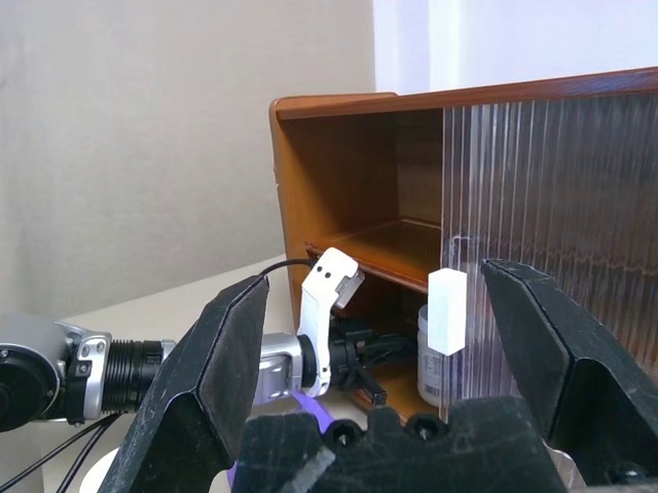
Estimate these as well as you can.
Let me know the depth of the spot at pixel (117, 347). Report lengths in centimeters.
29.8 cm or so.
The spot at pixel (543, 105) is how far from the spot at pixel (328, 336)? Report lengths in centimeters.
Close to 24.6 cm.
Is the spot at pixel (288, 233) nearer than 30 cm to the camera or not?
no
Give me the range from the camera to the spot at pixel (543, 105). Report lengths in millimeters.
About 231 mm from the camera.
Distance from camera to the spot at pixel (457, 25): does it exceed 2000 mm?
no
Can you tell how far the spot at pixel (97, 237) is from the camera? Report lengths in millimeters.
I'd estimate 719 mm.
